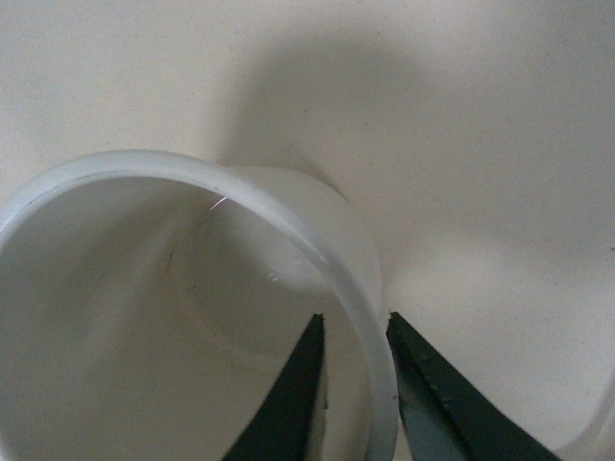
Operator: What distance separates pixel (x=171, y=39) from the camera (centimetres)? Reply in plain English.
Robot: The camera sees pixel (x=171, y=39) at a depth of 14.8 centimetres.
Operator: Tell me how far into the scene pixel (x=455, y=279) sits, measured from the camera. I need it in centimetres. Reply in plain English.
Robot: The camera sees pixel (x=455, y=279) at a depth of 14.5 centimetres.
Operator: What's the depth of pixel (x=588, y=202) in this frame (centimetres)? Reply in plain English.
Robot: Pixel (x=588, y=202) appears at a camera distance of 13.3 centimetres.
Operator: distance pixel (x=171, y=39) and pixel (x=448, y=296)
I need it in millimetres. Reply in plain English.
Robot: The real-world distance between pixel (x=171, y=39) and pixel (x=448, y=296) is approximately 147 millimetres.
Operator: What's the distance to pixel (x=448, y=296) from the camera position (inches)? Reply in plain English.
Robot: The camera sees pixel (x=448, y=296) at a depth of 5.8 inches.
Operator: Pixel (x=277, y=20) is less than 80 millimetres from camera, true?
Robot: No
